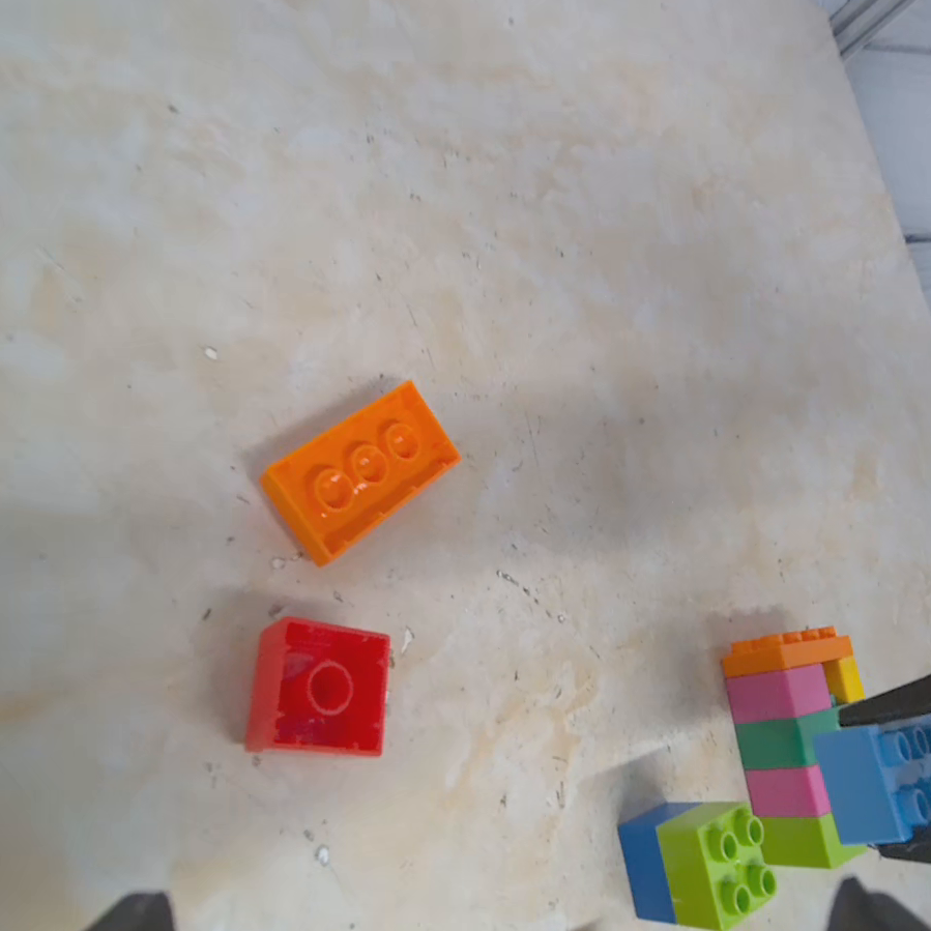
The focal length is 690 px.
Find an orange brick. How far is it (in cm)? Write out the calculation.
Location: (341, 486)
Endpoints: (332, 428), (389, 514)
Size in the image = √((389 − 332)² + (514 − 428)²) = 103 px
Actual size ≈ 3.1 cm
Distance = focal length × actual size ÷ size in the image = 690 × 3.1 ÷ 103 = 20.8 cm
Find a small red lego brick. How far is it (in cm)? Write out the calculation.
Location: (320, 667)
Endpoints: (254, 683), (385, 694)
Size in the image = √((385 − 254)² + (694 − 683)²) = 131 px
Actual size ≈ 3.4 cm
Distance = focal length × actual size ÷ size in the image = 690 × 3.4 ÷ 131 = 17.9 cm
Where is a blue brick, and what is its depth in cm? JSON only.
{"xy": [893, 779], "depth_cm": 20.4}
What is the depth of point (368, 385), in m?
0.242
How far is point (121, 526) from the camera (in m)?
0.183
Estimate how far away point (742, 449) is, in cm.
37.9
